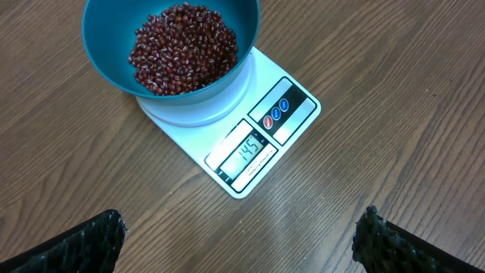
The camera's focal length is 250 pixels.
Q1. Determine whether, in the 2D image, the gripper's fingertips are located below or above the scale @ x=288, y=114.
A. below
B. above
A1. A

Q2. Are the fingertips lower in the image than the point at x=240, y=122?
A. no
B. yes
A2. B

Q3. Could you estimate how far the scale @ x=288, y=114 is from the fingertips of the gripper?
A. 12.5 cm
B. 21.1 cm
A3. B

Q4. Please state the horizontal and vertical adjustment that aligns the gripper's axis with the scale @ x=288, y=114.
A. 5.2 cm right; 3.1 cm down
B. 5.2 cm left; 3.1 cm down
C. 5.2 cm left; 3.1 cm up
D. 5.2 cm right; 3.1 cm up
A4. A

